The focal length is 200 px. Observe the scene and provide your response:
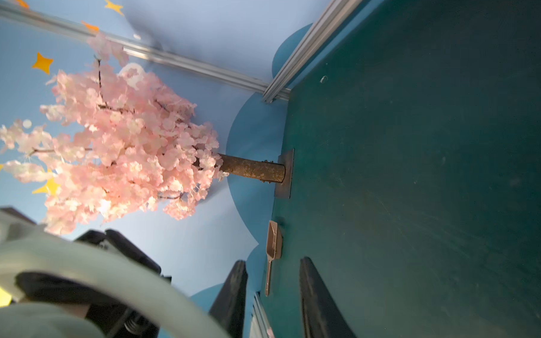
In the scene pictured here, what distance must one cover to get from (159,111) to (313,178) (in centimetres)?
47.2

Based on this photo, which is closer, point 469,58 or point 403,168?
point 469,58

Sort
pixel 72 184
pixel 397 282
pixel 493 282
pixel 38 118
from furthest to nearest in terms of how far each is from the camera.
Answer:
1. pixel 38 118
2. pixel 72 184
3. pixel 397 282
4. pixel 493 282

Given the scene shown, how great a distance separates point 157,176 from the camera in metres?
0.50

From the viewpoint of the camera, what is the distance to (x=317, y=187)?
1.489ft

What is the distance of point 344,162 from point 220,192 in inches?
20.27

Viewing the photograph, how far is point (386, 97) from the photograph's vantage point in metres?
0.30

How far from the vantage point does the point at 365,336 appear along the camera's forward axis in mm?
280

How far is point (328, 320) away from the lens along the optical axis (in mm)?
63

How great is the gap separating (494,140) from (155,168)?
22.30 inches

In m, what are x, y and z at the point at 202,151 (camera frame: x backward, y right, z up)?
(-0.572, -0.193, 0.048)

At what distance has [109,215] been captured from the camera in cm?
47.5

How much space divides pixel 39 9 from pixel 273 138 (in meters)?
0.80

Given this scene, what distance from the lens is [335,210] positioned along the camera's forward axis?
0.38m

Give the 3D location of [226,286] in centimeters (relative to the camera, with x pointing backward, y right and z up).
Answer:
(-7.8, -1.7, -4.2)

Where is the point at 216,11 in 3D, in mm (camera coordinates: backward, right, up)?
(-467, -128, 354)

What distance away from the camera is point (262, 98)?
78.4 centimetres

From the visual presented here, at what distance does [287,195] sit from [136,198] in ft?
1.31

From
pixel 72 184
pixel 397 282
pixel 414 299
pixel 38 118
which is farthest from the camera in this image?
pixel 38 118

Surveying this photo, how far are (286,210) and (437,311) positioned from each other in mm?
416

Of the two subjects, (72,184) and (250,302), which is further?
(250,302)

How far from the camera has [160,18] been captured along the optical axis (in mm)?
523
